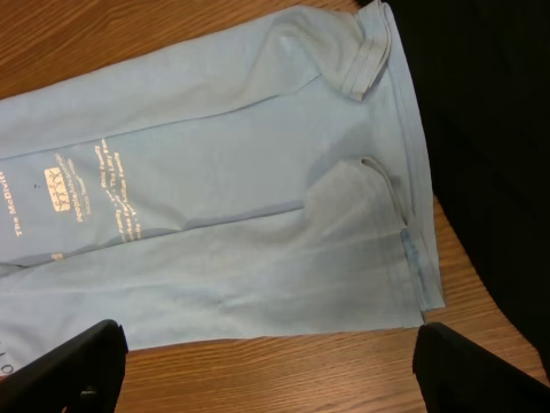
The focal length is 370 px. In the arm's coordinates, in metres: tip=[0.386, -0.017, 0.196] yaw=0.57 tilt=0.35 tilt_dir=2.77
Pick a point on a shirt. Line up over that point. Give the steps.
Shirt: pixel (193, 230)
Where the gripper would land: (324, 211)
Error right in the image ≈ -0.112 m
Error up in the image ≈ -0.019 m
Image right, in the arm's axes = (cos(yaw), sin(yaw)) = (cos(0.57), sin(0.57)) = (0.842, 0.540)
Image up, in the arm's axes = (-sin(yaw), cos(yaw)) = (-0.540, 0.842)
Move = error right × image right + error up × image up = -0.112 × (0.842, 0.540) + (-0.019) × (-0.540, 0.842) = (-0.084, -0.076) m
Goal = tip + move = (0.386, -0.017) + (-0.084, -0.076) = (0.302, -0.093) m
Distance to move = √((-0.084)² + (-0.076)²) = 0.113 m
Lined up before the move (within 0.02 m)? 0.113 ≥ 0.02, so no
